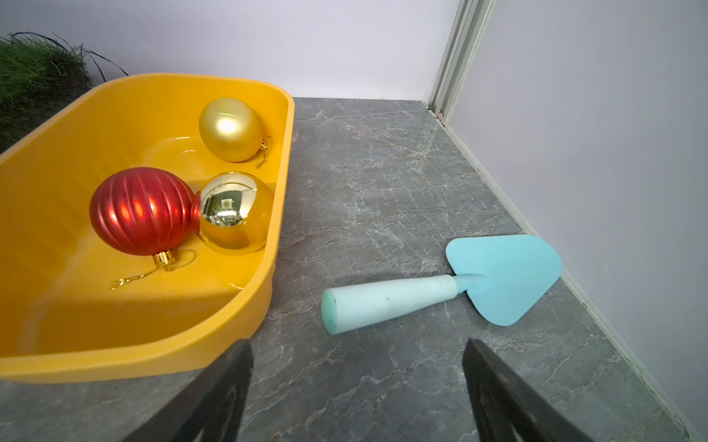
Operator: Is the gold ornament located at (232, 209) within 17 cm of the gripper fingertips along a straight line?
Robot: Yes
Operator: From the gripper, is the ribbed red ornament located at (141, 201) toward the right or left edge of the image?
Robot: left
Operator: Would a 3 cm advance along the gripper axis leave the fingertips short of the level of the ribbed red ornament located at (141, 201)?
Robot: Yes
